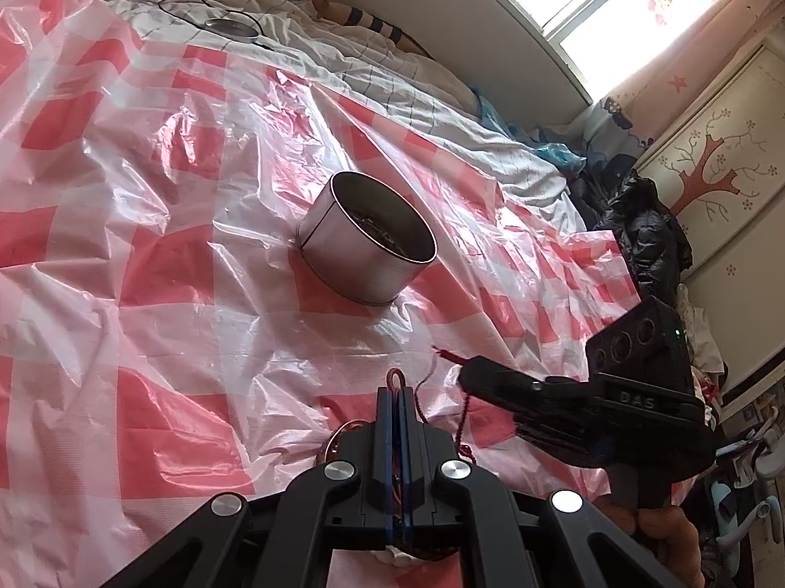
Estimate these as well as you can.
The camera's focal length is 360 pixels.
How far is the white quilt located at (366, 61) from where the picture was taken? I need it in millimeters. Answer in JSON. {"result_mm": 699}
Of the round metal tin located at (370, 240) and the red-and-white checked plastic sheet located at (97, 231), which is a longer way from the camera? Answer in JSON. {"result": "round metal tin"}
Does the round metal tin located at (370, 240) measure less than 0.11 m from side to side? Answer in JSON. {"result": true}
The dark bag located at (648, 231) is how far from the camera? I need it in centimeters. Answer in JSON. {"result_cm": 86.9}
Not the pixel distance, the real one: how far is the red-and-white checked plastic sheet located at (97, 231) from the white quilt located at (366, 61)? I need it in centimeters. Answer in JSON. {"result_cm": 77.4}
